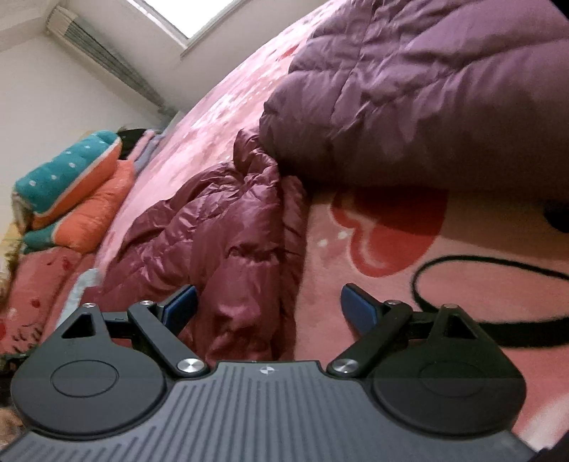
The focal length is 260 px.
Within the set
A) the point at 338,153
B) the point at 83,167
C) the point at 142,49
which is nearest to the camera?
the point at 338,153

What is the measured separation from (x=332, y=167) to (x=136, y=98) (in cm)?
278.7

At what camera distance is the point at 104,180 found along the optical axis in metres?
0.968

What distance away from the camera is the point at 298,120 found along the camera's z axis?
0.166 metres

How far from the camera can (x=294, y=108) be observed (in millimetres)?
169

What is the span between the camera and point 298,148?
174 mm

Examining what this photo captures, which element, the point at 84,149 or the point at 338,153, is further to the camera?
the point at 84,149

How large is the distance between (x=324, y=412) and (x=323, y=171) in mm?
152

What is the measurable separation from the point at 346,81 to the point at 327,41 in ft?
0.250

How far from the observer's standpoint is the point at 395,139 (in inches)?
4.75

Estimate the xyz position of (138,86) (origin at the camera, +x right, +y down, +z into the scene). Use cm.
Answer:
(-138.4, -144.0, 194.8)

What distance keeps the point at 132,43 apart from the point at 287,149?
281.0cm

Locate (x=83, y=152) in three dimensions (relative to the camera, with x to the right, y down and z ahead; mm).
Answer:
(-841, -354, 832)

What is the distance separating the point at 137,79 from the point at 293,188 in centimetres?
268.0

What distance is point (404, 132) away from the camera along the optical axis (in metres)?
0.115

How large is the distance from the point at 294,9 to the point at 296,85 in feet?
8.078

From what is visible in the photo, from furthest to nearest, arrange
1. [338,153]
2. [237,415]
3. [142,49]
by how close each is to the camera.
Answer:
[142,49]
[338,153]
[237,415]

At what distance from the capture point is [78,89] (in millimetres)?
1557

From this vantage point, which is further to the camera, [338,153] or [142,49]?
[142,49]

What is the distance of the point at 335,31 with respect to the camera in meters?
0.180

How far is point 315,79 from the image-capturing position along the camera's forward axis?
16.4cm

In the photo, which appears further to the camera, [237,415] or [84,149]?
[84,149]

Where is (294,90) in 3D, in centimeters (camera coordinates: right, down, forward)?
(0.8, -10.8, 17.3)
